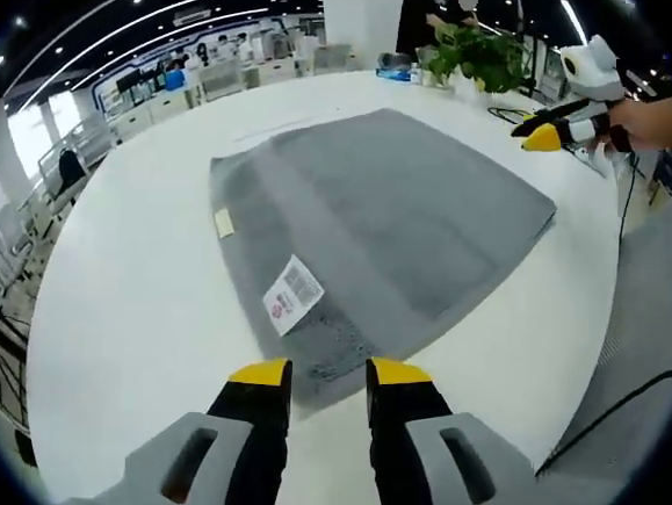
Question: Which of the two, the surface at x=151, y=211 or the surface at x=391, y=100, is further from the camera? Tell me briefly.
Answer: The surface at x=391, y=100 is farther.

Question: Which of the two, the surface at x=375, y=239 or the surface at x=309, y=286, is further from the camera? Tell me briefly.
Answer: The surface at x=375, y=239 is farther.

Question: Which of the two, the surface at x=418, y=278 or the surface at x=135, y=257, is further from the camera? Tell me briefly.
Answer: The surface at x=135, y=257 is farther.

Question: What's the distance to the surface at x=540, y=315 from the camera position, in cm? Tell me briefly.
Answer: Roughly 14.7 centimetres from the viewpoint.

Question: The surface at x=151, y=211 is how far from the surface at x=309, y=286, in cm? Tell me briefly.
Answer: My estimate is 27.6 centimetres.

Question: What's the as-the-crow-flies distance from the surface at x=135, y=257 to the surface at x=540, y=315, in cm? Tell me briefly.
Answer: The distance is about 40.2 centimetres.

